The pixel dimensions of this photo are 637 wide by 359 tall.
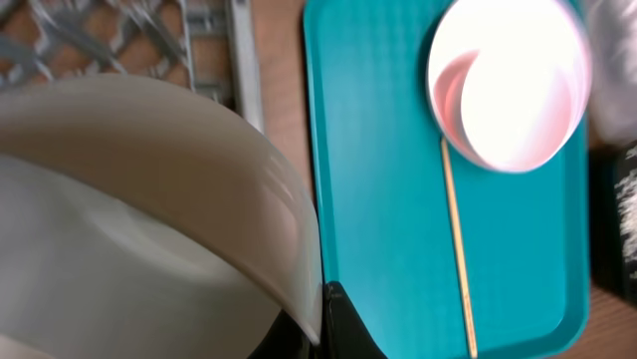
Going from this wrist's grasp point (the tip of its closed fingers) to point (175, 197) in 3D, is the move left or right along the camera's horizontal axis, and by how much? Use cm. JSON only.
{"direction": "left", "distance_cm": 2.7}

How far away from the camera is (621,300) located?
1.183 ft

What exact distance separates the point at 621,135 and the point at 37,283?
525 millimetres

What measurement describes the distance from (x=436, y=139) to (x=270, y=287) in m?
0.30

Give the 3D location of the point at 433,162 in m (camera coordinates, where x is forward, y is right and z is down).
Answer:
(0.332, 0.117, -0.019)

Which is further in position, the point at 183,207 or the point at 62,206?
the point at 62,206

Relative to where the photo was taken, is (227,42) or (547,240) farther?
(547,240)

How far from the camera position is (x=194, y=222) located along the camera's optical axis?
2.46 inches

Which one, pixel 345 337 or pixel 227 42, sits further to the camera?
pixel 227 42

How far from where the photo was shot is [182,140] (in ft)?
0.25

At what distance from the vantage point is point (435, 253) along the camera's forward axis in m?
0.34

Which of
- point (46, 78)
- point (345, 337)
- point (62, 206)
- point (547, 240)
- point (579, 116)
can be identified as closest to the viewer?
point (345, 337)

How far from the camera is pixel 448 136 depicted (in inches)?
12.16

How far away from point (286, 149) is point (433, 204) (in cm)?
16.2

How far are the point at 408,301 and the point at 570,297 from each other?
8.10 inches

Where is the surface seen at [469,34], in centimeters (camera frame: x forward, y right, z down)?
(31.9, 14.9, -14.5)

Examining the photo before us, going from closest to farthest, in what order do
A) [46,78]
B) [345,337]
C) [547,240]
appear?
[345,337] < [46,78] < [547,240]

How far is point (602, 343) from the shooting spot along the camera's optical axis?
1.307ft

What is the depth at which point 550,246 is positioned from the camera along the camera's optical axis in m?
0.37

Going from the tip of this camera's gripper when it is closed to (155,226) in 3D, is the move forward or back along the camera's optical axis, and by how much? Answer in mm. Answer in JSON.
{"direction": "forward", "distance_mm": 37}

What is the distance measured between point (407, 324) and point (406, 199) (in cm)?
13.2

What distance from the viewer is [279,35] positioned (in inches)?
11.62

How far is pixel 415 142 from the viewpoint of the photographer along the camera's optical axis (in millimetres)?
326

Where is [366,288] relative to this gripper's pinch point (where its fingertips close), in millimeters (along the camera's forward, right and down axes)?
(231, 49, 75)

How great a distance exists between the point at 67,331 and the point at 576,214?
1.489ft

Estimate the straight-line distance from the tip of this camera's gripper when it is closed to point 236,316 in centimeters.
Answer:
7.1

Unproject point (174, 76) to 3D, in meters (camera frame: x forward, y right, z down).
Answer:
(0.270, -0.122, -0.087)
